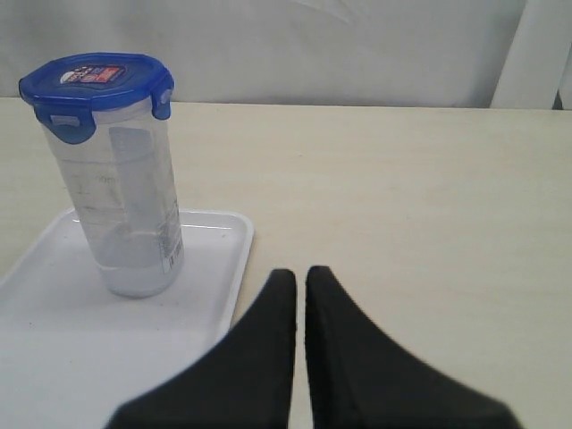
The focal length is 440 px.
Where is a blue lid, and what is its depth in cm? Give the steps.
Pixel: (72, 87)
Edges: (35, 110), (169, 73)
Apparent span = √((169 - 35)² + (110 - 73)²) = 139 px
Actual span ≈ 8.1 cm
Distance from the camera = focal length × actual span / apparent span = 440 × 8.1 / 139 = 25.6 cm
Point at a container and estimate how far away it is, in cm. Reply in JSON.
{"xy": [102, 105], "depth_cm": 25.1}
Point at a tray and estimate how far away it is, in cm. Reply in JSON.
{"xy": [84, 349], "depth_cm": 32.4}
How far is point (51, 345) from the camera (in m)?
0.326
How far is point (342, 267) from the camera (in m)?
0.399
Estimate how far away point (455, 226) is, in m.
0.454
